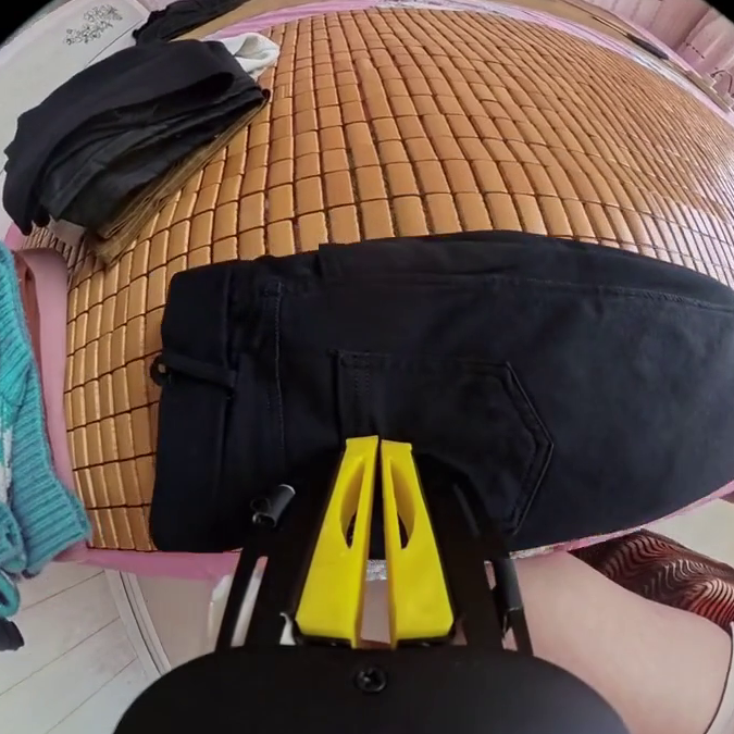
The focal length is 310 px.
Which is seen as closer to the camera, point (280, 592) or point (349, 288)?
point (280, 592)

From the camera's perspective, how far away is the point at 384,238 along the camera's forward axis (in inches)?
8.18

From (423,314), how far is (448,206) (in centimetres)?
10.5

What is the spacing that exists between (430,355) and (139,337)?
9.19 inches

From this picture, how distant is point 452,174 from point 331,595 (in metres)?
0.281

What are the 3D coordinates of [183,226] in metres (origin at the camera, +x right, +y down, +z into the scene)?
(-0.162, -0.134, 0.239)

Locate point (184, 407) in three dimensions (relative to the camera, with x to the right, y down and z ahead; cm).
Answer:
(-11.7, 2.1, 17.7)

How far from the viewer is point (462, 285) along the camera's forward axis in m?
0.179

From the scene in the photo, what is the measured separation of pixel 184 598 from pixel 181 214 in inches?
40.37

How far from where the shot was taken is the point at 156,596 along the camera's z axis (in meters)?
0.674

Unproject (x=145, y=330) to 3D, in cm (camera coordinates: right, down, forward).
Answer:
(-18.6, -4.1, 22.4)

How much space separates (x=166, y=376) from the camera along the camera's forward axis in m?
0.185

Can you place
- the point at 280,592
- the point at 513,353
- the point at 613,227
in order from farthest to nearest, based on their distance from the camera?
the point at 613,227 > the point at 513,353 > the point at 280,592

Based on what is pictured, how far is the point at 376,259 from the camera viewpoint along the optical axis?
18.7cm

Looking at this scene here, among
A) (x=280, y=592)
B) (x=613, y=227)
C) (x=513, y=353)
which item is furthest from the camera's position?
(x=613, y=227)

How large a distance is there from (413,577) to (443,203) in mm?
240

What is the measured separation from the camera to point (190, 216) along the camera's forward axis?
24.2 cm

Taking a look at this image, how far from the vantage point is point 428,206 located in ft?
0.713

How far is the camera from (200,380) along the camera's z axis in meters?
0.180

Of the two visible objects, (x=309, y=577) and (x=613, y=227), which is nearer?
(x=309, y=577)

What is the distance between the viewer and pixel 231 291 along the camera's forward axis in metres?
0.189

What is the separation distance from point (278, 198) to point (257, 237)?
4.0 cm

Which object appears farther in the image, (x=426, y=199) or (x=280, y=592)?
(x=426, y=199)
